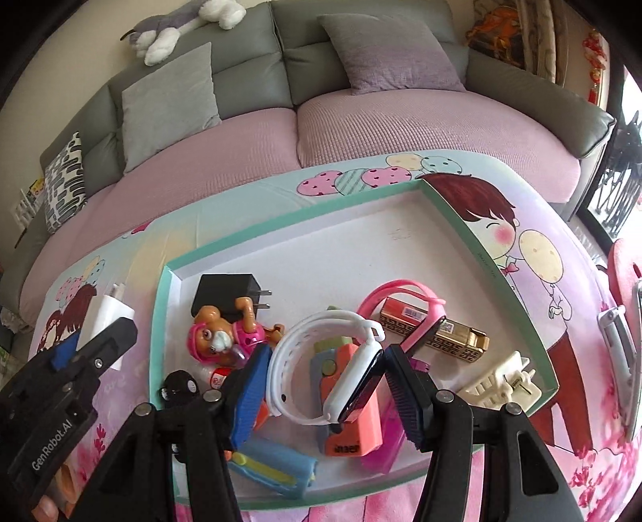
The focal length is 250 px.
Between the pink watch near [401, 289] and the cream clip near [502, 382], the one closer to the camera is the cream clip.
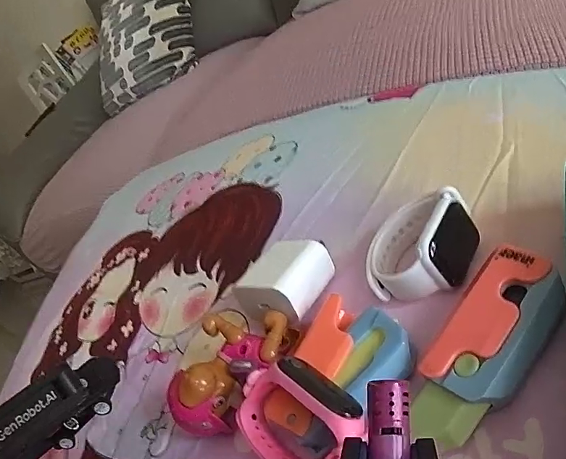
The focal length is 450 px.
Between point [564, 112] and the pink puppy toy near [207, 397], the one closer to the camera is the pink puppy toy near [207, 397].
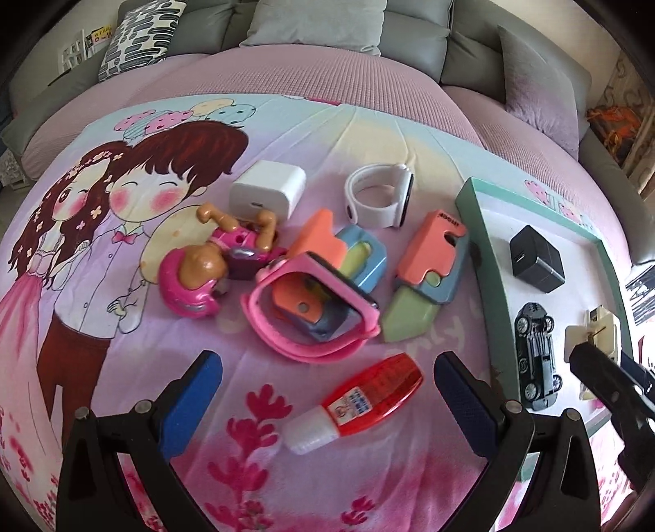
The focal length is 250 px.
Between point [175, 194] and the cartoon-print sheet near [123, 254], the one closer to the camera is the cartoon-print sheet near [123, 254].
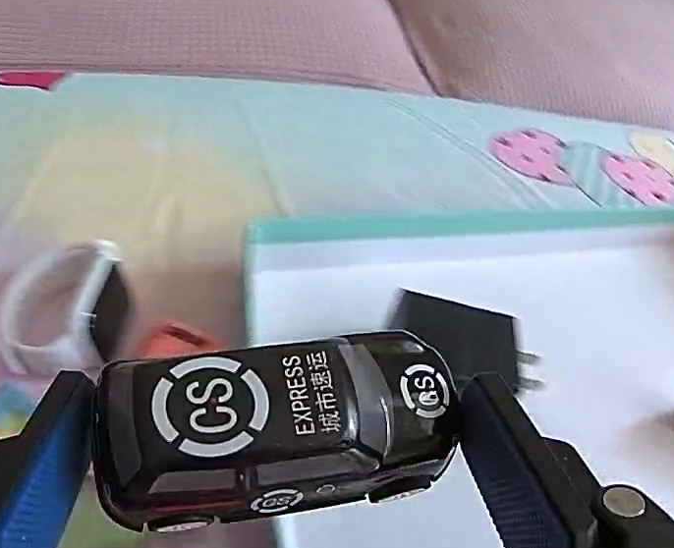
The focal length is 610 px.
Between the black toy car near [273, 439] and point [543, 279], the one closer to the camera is the black toy car near [273, 439].
